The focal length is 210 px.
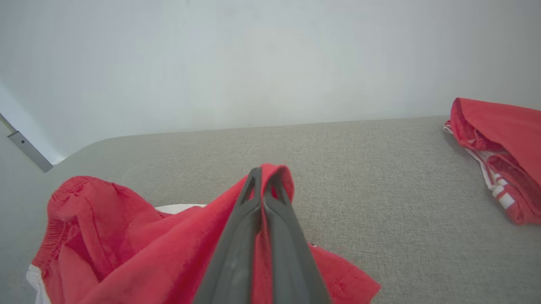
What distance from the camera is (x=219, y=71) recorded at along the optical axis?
0.535 metres

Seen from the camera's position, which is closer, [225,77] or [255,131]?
[255,131]

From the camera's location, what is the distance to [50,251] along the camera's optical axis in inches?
7.36

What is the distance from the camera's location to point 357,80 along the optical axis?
474 mm

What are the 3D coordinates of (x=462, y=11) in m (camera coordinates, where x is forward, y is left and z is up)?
(0.358, -0.352, 0.290)

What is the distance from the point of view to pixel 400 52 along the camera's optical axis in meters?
0.422

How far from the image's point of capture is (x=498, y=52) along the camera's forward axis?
378mm

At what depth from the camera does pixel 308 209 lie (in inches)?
9.05

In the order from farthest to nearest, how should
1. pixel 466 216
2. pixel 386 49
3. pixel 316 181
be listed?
pixel 386 49 → pixel 316 181 → pixel 466 216

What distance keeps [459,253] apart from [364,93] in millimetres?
410

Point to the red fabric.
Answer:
[169, 253]

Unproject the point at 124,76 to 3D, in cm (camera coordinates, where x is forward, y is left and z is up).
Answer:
(61.1, 44.9, 27.9)

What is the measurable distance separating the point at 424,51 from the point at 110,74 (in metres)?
0.836

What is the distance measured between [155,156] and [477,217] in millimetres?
469

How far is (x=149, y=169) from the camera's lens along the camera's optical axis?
357 mm

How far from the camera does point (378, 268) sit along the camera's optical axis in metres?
0.171

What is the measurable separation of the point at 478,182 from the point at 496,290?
120mm

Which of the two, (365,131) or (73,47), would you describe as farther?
(73,47)
